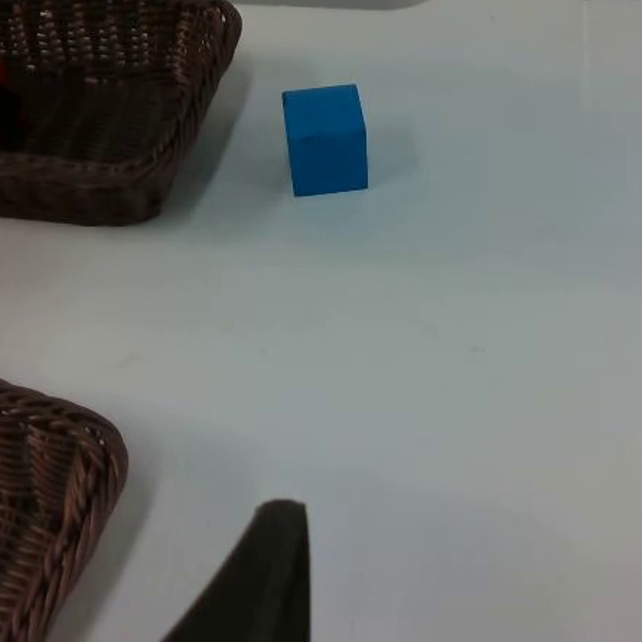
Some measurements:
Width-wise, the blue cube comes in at 49 mm.
